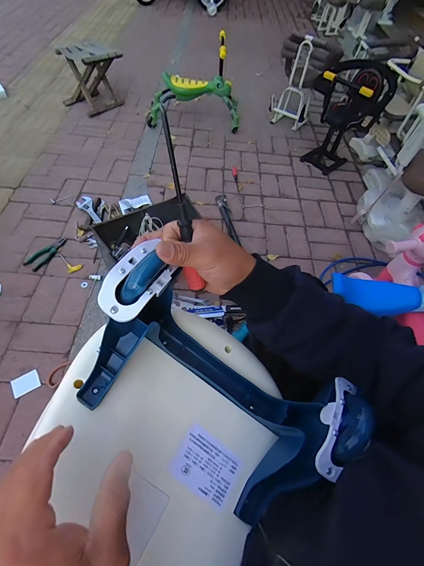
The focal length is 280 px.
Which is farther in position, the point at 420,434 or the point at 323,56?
the point at 323,56

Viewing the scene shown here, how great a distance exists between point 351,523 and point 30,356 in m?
0.968

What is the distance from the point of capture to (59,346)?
0.927 metres

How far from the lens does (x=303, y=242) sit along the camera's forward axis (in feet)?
4.167

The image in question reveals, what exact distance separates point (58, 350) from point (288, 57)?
185.9 cm

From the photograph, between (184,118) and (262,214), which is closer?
(262,214)

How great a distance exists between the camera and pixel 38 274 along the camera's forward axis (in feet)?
3.466

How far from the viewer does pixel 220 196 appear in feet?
4.353

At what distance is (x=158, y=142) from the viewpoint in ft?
5.198

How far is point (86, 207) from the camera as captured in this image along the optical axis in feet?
4.013

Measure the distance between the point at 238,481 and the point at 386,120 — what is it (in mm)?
1804

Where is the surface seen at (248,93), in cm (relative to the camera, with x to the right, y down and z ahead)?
(24.4, -124.8, 183.6)

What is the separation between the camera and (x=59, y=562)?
157 mm

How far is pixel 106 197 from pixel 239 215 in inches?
25.38

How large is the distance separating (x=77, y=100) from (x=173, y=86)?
0.646 meters

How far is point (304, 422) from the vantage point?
34.2 centimetres

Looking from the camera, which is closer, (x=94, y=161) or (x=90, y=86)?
(x=94, y=161)

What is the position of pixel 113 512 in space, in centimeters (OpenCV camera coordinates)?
(-6.8, 15.9, 19.2)

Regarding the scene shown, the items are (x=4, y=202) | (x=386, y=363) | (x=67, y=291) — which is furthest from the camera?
(x=4, y=202)

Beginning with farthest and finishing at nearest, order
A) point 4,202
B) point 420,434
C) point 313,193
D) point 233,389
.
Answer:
1. point 313,193
2. point 4,202
3. point 233,389
4. point 420,434

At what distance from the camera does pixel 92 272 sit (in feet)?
3.570

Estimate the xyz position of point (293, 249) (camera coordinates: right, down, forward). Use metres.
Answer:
(0.363, -0.151, 1.242)

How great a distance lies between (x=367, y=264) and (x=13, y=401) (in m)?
1.376
